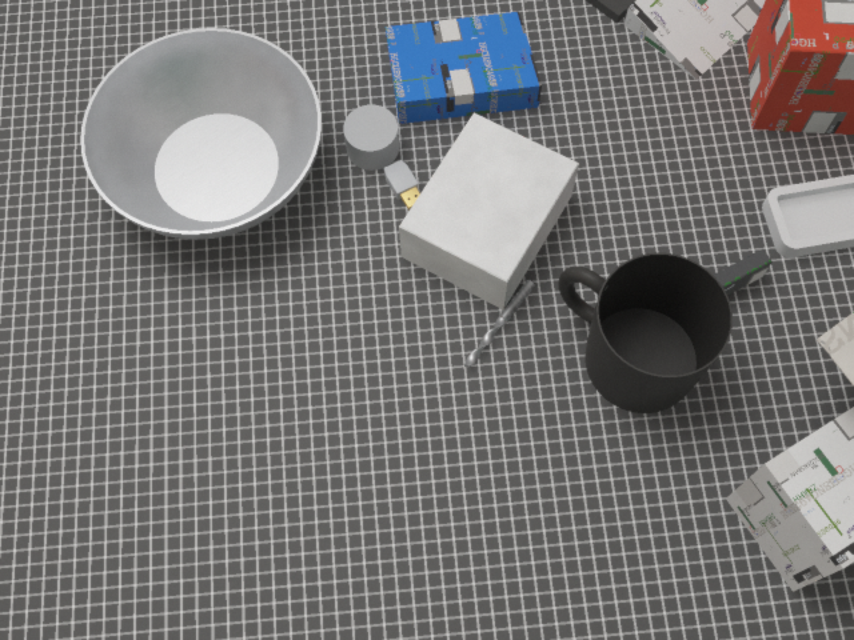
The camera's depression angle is 68 degrees.
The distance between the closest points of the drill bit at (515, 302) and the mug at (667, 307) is 29 mm.
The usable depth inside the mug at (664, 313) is 76 mm.
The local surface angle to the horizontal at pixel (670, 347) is 0 degrees.
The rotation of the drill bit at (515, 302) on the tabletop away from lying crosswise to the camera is 53 degrees.
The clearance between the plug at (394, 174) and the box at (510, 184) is 7 mm.
